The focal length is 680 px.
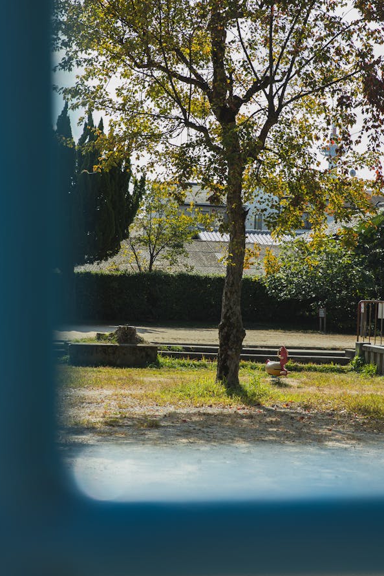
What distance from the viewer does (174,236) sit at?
115 feet

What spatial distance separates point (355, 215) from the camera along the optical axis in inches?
480

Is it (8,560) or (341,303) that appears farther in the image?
(341,303)

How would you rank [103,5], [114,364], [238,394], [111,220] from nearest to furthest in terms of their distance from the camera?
[103,5] → [238,394] → [114,364] → [111,220]

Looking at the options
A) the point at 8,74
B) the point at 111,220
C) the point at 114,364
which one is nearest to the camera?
the point at 8,74

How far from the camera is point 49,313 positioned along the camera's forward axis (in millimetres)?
619

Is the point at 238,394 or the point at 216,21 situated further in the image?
the point at 238,394

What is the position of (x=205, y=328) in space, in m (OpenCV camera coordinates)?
(0.55, 1.66, 28.16)

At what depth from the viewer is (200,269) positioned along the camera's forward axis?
36316 millimetres

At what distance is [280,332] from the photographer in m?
27.7

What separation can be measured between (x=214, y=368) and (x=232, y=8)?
10.1 meters

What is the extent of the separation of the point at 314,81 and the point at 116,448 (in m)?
10.4

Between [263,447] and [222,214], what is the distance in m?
11.4

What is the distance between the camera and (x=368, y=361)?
18.3 metres

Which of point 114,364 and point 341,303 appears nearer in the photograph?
point 114,364

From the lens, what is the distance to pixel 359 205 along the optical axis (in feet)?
36.8

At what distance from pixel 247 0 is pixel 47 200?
30.7 feet

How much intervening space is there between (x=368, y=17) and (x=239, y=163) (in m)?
2.42

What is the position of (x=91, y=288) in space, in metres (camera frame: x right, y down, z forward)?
(-4.30, 0.03, 28.98)

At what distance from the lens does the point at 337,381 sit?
15.4 metres

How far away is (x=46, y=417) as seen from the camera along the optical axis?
604 millimetres

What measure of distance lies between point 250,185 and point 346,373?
27.8 ft

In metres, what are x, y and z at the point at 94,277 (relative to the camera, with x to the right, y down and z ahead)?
(-4.19, -0.47, 28.99)
